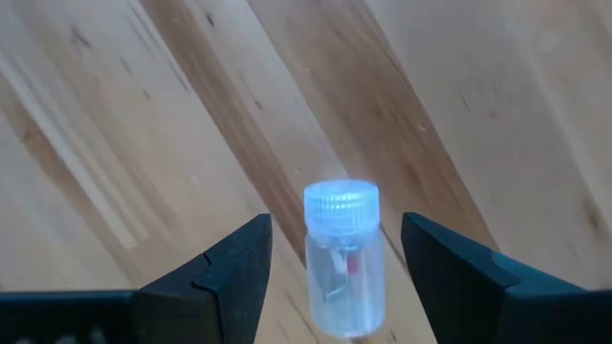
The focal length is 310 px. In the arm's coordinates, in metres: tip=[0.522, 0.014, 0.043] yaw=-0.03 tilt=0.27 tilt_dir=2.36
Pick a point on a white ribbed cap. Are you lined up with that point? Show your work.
White ribbed cap: at (341, 206)
Spot straight below the gripper: (344, 215)
Offset right in the picture ≈ -0.001 m
Offset up in the picture ≈ 0.004 m
Picture right, in the arm's axes = (cos(yaw), sin(yaw)) = (cos(-0.03), sin(-0.03)) = (1.000, -0.030)
Picture up, in the arm's axes = (-sin(yaw), cos(yaw)) = (0.030, 1.000)
Move = offset right · picture right + offset up · picture up = -0.001 · (1.000, -0.030) + 0.004 · (0.030, 1.000) = (-0.001, 0.004) m
Goal = tip + move = (0.522, 0.014) + (-0.001, 0.004) = (0.521, 0.018) m
Length of the move = √((-0.001)² + 0.004²) = 0.004 m
Lined up (within 0.02 m)? 0.004 < 0.02, so yes
